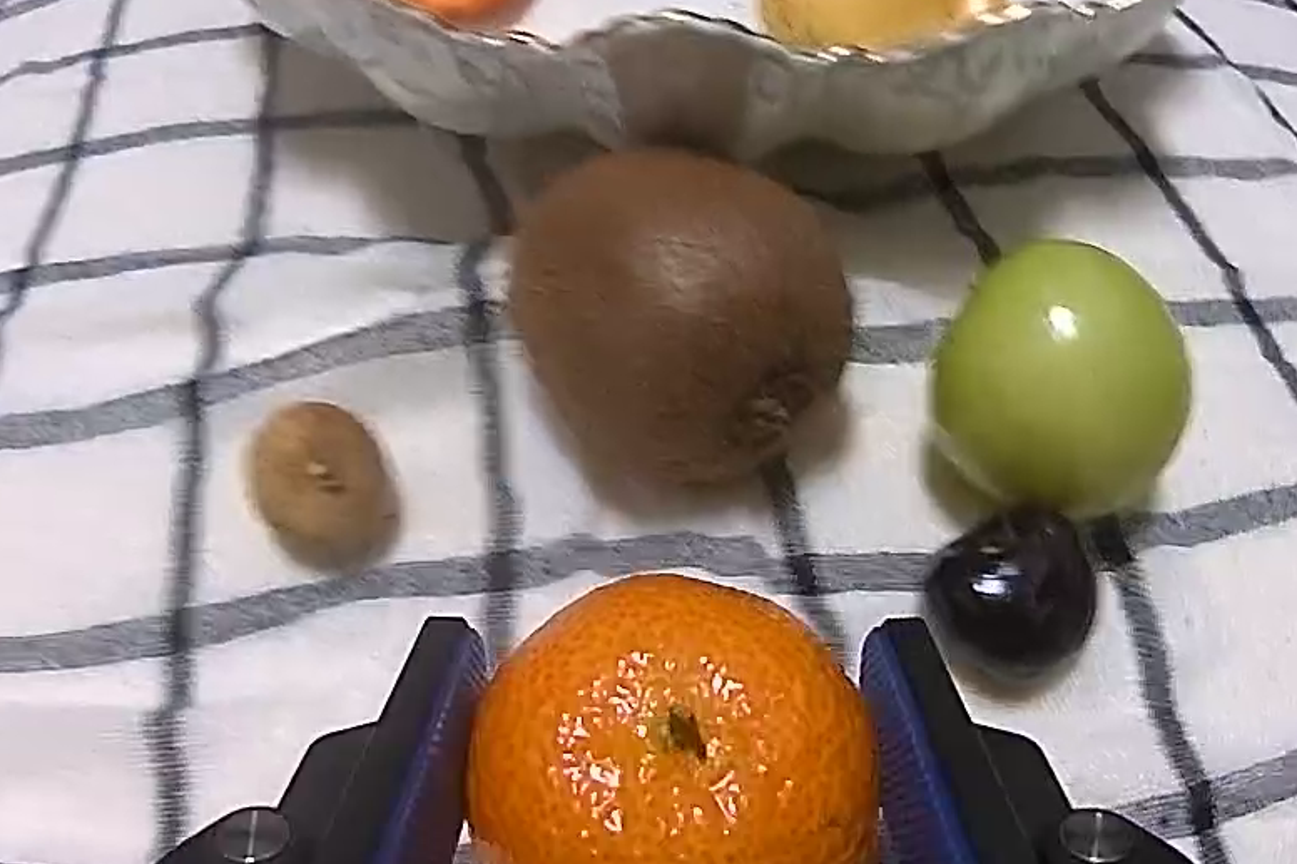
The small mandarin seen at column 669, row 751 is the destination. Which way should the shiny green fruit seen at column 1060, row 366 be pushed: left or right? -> left
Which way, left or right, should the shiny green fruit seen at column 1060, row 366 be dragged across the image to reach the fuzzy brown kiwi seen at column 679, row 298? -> left
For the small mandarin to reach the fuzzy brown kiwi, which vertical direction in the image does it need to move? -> up
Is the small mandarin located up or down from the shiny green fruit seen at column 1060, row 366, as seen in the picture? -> down
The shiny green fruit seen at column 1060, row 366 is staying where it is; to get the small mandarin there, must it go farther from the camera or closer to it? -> farther
